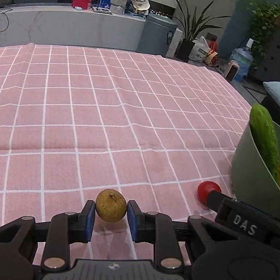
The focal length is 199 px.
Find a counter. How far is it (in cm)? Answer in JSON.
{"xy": [59, 113], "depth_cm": 25.9}
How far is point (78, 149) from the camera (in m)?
0.228
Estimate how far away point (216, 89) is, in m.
0.465
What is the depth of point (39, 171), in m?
0.198
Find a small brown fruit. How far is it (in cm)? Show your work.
Pixel: (111, 205)
Edge pixels: (111, 188), (111, 222)
Size in pixels = 222 - 188 = 34 px
Actual size ≈ 2.7 cm
Distance = focal length * actual size / size in pixels = 199 * 2.7 / 34 = 15.8 cm
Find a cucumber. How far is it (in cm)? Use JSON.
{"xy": [264, 137], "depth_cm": 18.8}
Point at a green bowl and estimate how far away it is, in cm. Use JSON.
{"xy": [245, 164], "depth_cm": 20.0}
